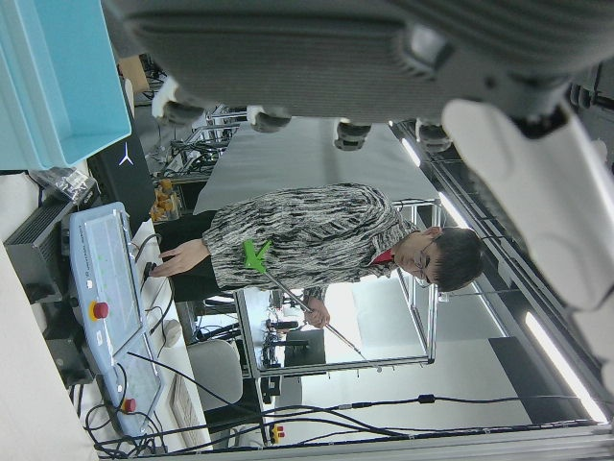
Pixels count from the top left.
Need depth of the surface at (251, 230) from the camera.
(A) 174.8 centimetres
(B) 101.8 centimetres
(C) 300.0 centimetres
A
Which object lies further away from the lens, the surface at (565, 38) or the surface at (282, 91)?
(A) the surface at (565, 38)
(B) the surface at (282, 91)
B
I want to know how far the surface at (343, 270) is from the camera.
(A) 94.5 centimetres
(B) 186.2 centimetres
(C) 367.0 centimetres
B
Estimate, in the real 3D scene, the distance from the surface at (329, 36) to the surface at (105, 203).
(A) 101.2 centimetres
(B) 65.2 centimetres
A
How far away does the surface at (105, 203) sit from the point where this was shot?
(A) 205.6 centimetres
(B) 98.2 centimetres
B
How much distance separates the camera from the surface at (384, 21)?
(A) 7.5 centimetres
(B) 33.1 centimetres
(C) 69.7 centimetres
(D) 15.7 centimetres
A
